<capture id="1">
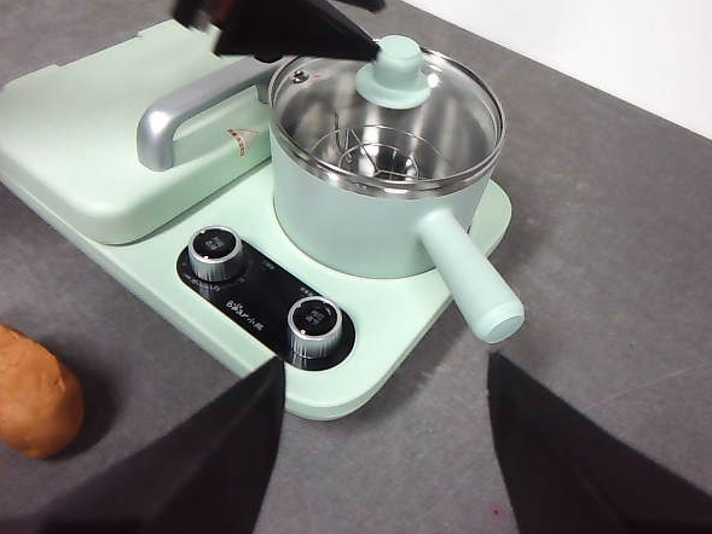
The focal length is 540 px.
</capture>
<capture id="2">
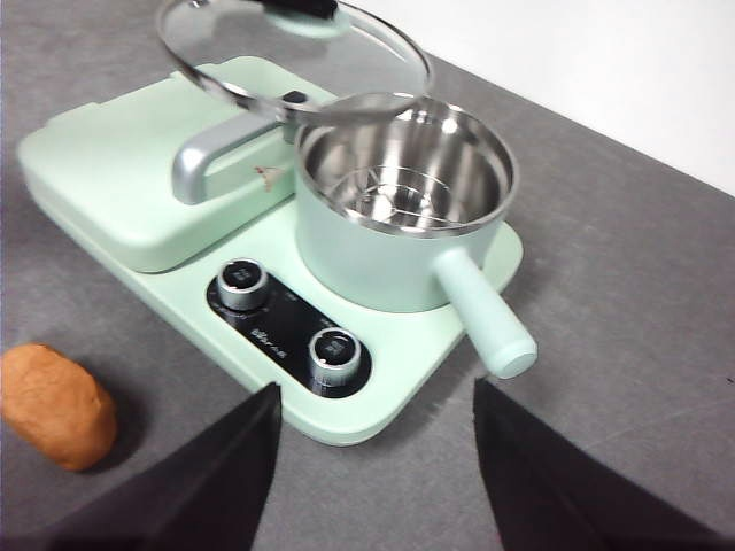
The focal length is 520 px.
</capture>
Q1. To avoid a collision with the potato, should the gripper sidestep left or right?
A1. Right

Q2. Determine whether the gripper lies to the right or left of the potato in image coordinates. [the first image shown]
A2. Right

